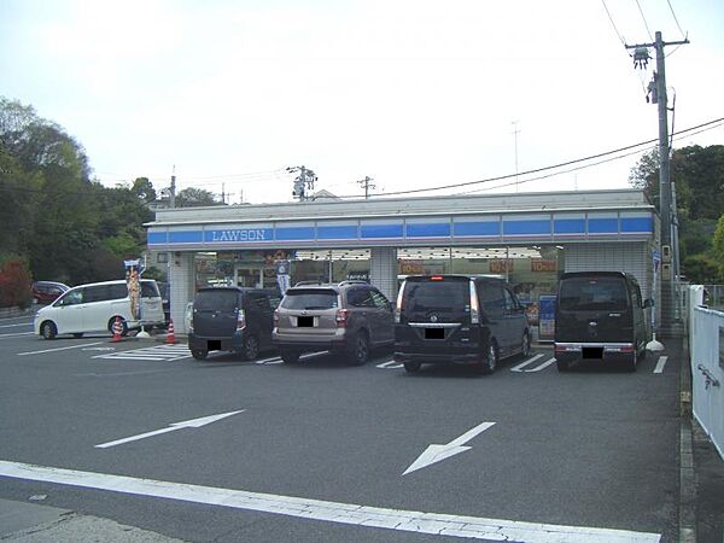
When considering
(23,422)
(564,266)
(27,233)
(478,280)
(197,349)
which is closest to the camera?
(23,422)

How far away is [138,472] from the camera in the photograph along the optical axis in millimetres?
7465

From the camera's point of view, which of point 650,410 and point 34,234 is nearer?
point 650,410

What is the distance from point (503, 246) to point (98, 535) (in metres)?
17.8

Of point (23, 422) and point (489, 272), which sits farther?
point (489, 272)

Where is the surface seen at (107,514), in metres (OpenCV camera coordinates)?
(-2.08, 1.99, 6.06)

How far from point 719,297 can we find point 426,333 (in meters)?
23.5

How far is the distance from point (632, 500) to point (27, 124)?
2830 inches

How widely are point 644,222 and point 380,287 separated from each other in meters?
7.95

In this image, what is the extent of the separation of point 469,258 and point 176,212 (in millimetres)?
11101

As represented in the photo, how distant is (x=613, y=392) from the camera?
1225 centimetres

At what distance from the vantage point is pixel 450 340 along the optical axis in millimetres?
14305

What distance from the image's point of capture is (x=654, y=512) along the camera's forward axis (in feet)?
19.5

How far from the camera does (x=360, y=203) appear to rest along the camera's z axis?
79.3 feet

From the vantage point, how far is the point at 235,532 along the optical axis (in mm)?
5562

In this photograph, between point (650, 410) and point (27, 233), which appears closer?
point (650, 410)

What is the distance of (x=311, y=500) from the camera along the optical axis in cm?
641

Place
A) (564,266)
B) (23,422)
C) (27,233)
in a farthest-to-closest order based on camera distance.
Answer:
(27,233) → (564,266) → (23,422)

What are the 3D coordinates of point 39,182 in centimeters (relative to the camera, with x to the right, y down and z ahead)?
(-2714, -746, 6212)

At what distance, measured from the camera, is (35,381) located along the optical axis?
48.4 ft

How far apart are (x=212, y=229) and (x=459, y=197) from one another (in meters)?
8.42

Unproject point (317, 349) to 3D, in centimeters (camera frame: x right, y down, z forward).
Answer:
(-97, 171, 1625)

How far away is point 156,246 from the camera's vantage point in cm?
2598
